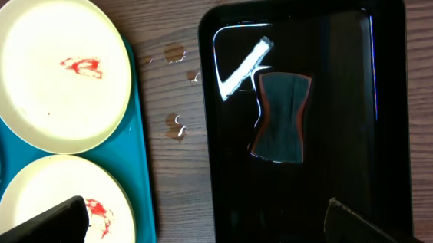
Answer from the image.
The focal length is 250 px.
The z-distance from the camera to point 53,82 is 293 millimeters.
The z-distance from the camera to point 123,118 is 294 millimeters.
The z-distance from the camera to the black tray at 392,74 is 247 millimeters.
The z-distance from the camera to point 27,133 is 296 millimeters.
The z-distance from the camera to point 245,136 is 283 millimeters.
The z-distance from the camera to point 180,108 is 292 millimeters.
